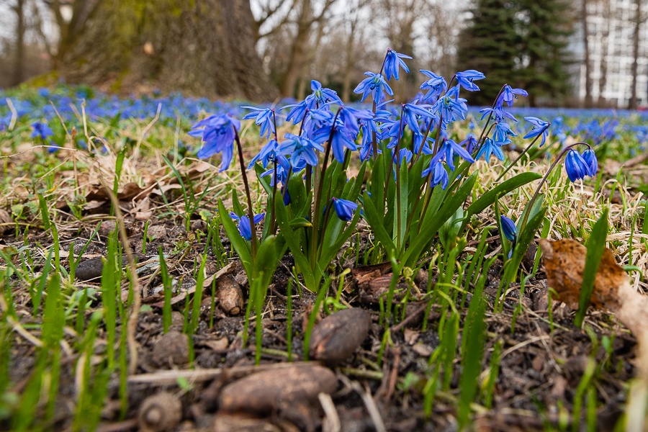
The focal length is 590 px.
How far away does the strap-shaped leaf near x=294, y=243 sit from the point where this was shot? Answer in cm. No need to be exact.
Somewhere near 24 centimeters.
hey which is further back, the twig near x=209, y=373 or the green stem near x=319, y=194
I think the green stem.
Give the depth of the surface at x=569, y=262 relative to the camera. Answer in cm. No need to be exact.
Looks like 23 centimeters.
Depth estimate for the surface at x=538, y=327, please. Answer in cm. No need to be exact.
Approximately 22 centimeters.
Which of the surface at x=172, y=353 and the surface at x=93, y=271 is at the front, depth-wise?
The surface at x=172, y=353.
